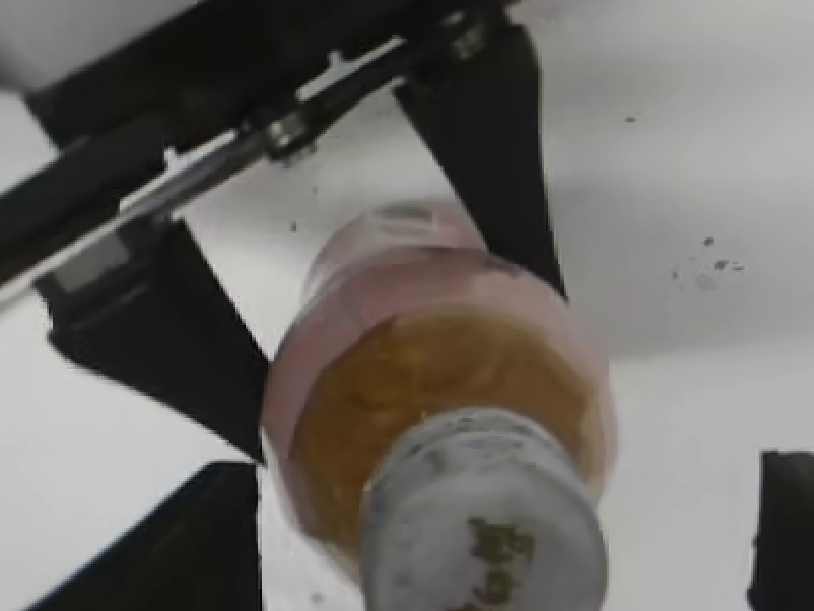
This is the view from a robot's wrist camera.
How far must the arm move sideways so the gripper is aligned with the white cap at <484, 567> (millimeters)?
Left: 4mm

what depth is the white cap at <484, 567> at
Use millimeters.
120mm

